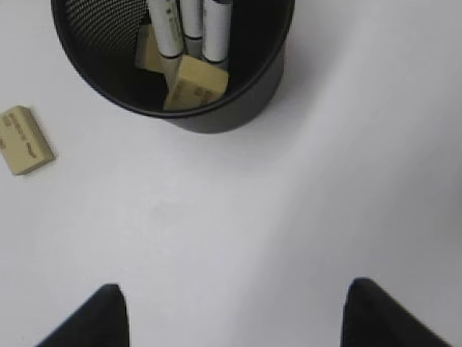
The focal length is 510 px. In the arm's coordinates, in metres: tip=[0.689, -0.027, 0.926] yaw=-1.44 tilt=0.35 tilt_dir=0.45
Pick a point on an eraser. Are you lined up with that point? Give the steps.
Eraser: pixel (15, 129)
Going straight down, the gripper lands at: (263, 234)
Offset right in the image ≈ -0.127 m
Offset up in the image ≈ 0.055 m
Image right, in the arm's axes = (cos(yaw), sin(yaw)) = (cos(-1.44), sin(-1.44)) = (0.130, -0.991)
Image up, in the arm's axes = (-sin(yaw), cos(yaw)) = (0.991, 0.130)
Move = offset right × image right + offset up × image up = -0.127 × (0.130, -0.991) + 0.055 × (0.991, 0.130) = (0.038, 0.133) m
Goal = tip + move = (0.689, -0.027) + (0.038, 0.133) = (0.727, 0.106) m
Length of the move = √(0.038² + 0.133²) = 0.138 m
Lined up (within 0.02 m)? 0.138 ≥ 0.02, so no
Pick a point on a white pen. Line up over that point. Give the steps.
White pen: pixel (214, 5)
Going straight down, the gripper lands at: (263, 234)
Offset right in the image ≈ -0.014 m
Offset up in the image ≈ 0.093 m
Image right, in the arm's axes = (cos(yaw), sin(yaw)) = (cos(-1.44), sin(-1.44)) = (0.130, -0.991)
Image up, in the arm's axes = (-sin(yaw), cos(yaw)) = (0.991, 0.130)
Move = offset right × image right + offset up × image up = -0.014 × (0.130, -0.991) + 0.093 × (0.991, 0.130) = (0.090, 0.026) m
Goal = tip + move = (0.689, -0.027) + (0.090, 0.026) = (0.779, -0.001) m
Length of the move = √(0.090² + 0.026²) = 0.094 m
Lined up before the move (within 0.02 m)? 0.094 ≥ 0.02, so no
